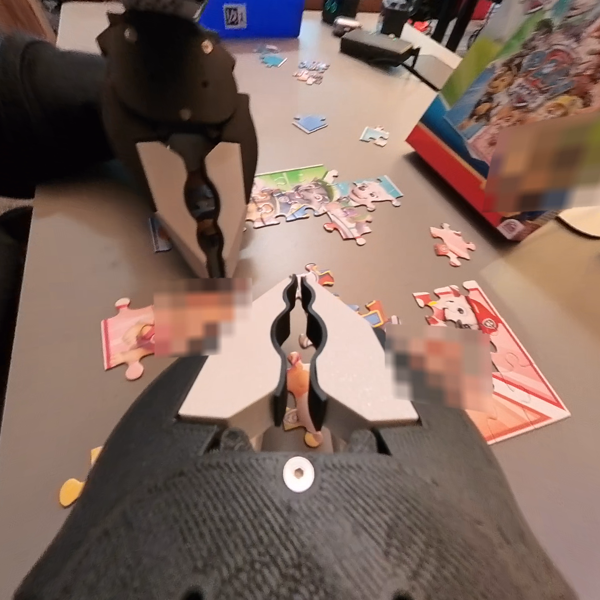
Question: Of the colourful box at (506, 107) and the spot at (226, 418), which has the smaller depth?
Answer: the spot at (226, 418)

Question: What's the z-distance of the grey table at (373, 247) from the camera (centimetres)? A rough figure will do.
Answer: about 24cm

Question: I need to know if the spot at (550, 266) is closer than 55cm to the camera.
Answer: yes

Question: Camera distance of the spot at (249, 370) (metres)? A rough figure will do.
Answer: about 0.08m

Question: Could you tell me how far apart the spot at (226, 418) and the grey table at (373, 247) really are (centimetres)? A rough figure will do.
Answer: about 22cm

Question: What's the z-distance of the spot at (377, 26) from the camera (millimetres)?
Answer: about 571mm

